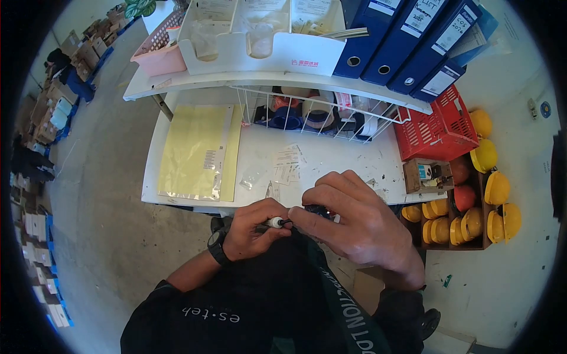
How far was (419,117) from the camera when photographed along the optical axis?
1.522ft

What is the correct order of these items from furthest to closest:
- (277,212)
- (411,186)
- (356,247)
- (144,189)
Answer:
(411,186), (144,189), (277,212), (356,247)

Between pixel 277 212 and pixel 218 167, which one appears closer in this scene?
pixel 277 212

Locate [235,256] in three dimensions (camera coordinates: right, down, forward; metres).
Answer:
(-0.083, 0.126, 0.259)

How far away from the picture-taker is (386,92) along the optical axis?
0.368 metres

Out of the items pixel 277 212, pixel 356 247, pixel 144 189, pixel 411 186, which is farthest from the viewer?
pixel 411 186

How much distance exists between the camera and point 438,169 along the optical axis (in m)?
0.509

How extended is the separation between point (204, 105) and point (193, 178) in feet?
0.831

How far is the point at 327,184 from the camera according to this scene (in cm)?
17.3

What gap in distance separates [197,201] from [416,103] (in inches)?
26.36

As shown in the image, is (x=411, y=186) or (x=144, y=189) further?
(x=411, y=186)

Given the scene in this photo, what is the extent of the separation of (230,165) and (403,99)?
1.672 feet

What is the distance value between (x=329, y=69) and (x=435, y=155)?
0.435 metres

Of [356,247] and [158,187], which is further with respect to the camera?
[158,187]

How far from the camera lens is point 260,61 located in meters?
0.302

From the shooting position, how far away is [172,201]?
1.482 ft

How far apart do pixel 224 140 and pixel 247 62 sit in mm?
271

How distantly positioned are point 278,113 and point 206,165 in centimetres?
25.6

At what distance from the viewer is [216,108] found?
1.753ft

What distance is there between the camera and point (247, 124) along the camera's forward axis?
1.683 ft

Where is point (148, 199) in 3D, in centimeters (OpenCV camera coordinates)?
(-42.9, 7.3, 43.2)

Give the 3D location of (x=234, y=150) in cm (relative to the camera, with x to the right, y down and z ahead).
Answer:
(-15.7, -7.5, 51.2)

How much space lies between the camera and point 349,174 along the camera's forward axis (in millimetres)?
194
